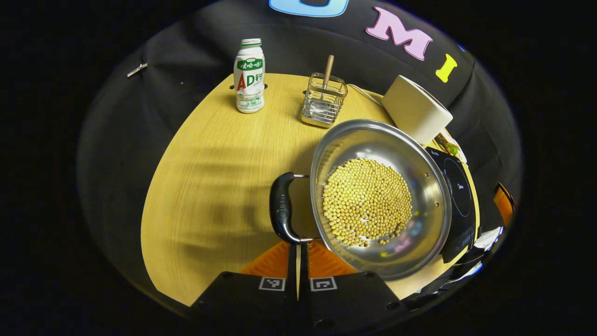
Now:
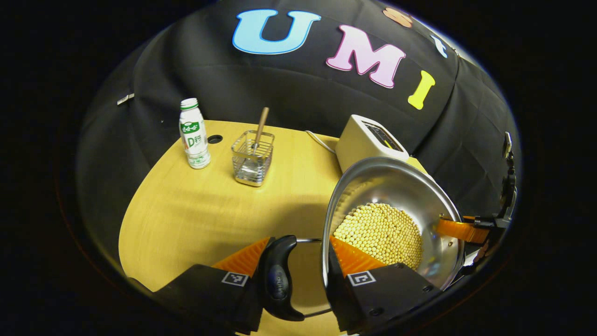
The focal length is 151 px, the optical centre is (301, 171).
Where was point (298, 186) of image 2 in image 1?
hidden
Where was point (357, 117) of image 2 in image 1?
[405, 78]
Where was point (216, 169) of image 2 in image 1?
[273, 112]
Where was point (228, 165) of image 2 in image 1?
[287, 108]
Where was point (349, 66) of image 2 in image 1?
[386, 37]
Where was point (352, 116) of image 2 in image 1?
[400, 76]
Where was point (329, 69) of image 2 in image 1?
[368, 36]
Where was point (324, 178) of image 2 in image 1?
hidden
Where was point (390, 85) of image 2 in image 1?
[421, 58]
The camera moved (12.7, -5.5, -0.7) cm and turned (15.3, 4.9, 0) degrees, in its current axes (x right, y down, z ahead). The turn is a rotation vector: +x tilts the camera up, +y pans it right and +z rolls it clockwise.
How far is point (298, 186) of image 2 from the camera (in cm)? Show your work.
In image 1: hidden, so can't triangulate
Depth ≈ 37.0 cm
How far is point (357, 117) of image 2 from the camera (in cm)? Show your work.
In image 1: (405, 78)
Lens distortion: too large to triangulate
Depth ≈ 41.4 cm
